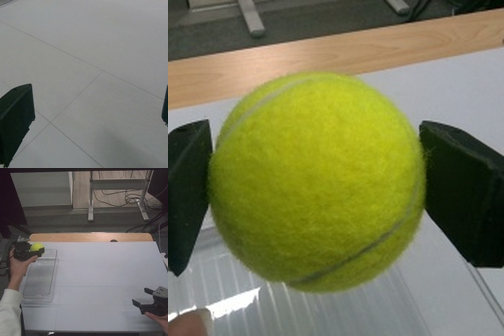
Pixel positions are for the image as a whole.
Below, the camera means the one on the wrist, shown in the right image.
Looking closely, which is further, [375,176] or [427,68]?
[427,68]

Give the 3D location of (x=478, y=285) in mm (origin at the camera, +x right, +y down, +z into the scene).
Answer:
(99, 83, 233)

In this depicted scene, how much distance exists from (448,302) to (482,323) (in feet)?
0.08

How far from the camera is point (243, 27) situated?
1.54m

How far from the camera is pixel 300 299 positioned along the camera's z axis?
206mm

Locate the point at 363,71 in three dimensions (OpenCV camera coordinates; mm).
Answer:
(33, -120, 394)

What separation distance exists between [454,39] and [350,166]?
46.0 cm

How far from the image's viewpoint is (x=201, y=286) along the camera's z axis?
0.20 meters

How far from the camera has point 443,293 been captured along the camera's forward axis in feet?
0.74

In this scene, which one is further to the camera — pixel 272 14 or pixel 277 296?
pixel 272 14

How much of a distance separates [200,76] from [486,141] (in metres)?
0.31

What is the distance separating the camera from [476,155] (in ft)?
0.27

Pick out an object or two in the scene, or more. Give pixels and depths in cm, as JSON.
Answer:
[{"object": "ball", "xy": [316, 181], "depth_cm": 6.6}]

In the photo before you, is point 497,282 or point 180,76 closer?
point 497,282

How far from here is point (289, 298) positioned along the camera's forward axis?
20.5cm

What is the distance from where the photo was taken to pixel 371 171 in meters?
0.07

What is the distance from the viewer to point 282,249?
0.229 ft

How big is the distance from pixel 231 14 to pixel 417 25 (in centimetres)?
143.1
